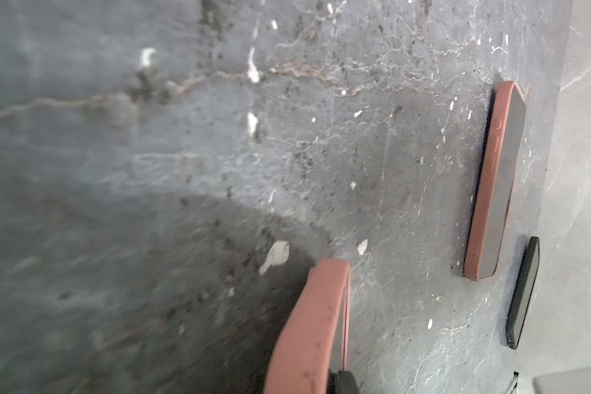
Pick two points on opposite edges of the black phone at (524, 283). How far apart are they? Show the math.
True size ~ 15.6 cm
Endpoints: (508, 346), (537, 236)
Size in pixels = sqrt((537 - 508)**2 + (346 - 236)**2) = 114 px
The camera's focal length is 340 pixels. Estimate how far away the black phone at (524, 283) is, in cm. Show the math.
Depth = focal length * true size / size in pixels = 340 * 15.6 / 114 = 46.5 cm
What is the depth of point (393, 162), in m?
0.158
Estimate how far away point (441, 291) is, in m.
0.234
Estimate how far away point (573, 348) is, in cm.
58.3
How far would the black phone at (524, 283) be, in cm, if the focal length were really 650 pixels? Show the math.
Depth = focal length * true size / size in pixels = 650 * 15.6 / 114 = 88.9 cm
